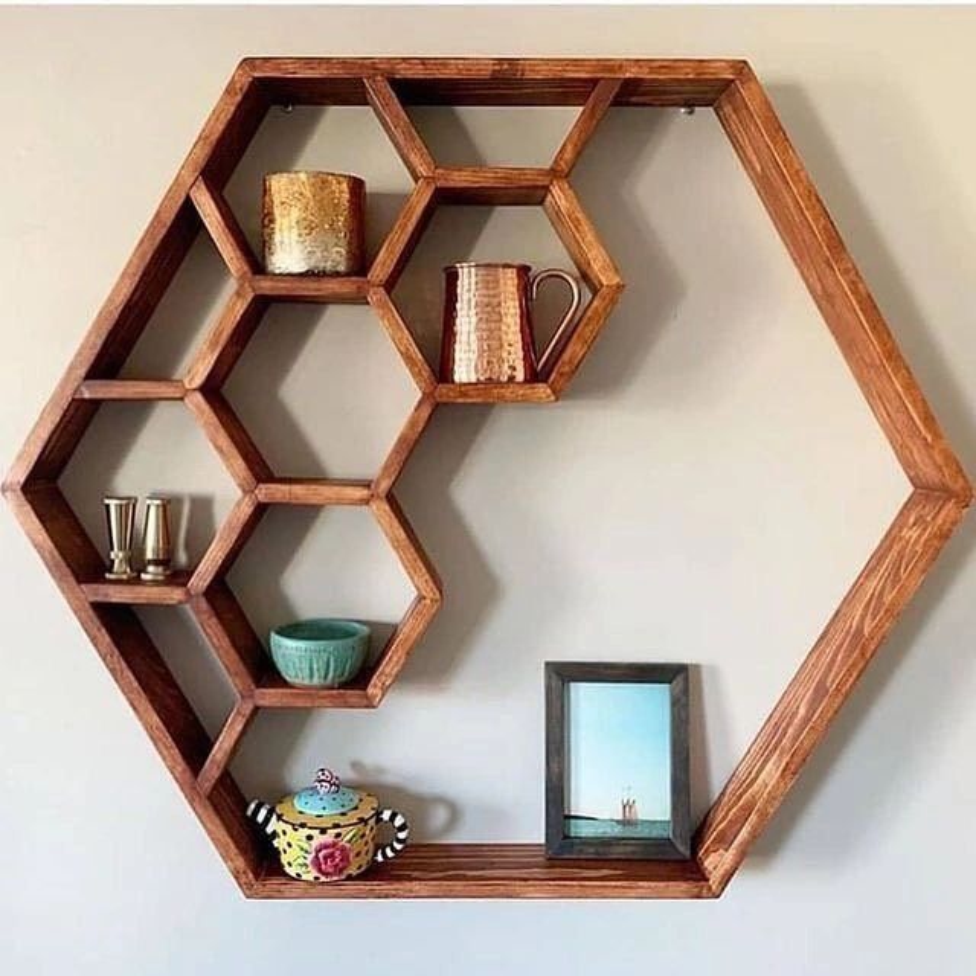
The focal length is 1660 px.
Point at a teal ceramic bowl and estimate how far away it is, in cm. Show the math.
Pixel: (319, 651)
Edge pixels: (272, 654), (368, 648)
Size in pixels = √((368 − 272)² + (654 − 648)²) = 96 px
Actual size ≈ 8.4 cm
Depth = focal length × actual size ÷ size in pixels = 1660 × 8.4 ÷ 96 = 145.2 cm
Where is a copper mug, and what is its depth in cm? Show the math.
Pixel: (496, 322)
Edge pixels: (446, 382), (546, 269)
Size in pixels = √((546 − 446)² + (382 − 269)²) = 151 px
Actual size ≈ 12.9 cm
Depth = focal length × actual size ÷ size in pixels = 1660 × 12.9 ÷ 151 = 141.8 cm
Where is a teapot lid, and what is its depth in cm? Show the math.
Pixel: (325, 796)
Edge pixels: (295, 799), (359, 793)
Size in pixels = √((359 − 295)² + (799 − 793)²) = 64 px
Actual size ≈ 5.7 cm
Depth = focal length × actual size ÷ size in pixels = 1660 × 5.7 ÷ 64 = 147.8 cm
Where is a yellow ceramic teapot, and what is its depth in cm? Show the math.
Pixel: (328, 830)
Edge pixels: (247, 815), (407, 836)
Size in pixels = √((407 − 247)² + (836 − 815)²) = 161 px
Actual size ≈ 14.2 cm
Depth = focal length × actual size ÷ size in pixels = 1660 × 14.2 ÷ 161 = 146.4 cm
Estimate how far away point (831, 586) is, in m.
1.519
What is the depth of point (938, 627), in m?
1.523
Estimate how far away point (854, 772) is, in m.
1.532
